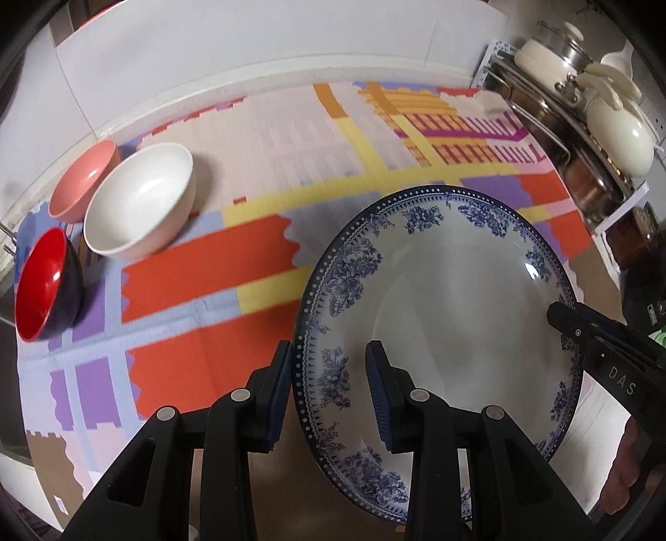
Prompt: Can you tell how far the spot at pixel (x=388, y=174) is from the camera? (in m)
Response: roughly 0.253m

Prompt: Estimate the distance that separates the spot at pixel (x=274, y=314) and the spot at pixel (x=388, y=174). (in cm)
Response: roughly 18.6cm

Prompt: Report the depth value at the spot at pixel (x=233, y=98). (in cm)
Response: roughly 28.3cm

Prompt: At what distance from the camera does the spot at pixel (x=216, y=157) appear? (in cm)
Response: roughly 24.7cm

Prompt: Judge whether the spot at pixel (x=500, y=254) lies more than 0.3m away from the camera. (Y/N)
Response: N

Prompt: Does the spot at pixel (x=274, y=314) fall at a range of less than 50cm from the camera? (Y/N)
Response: Y

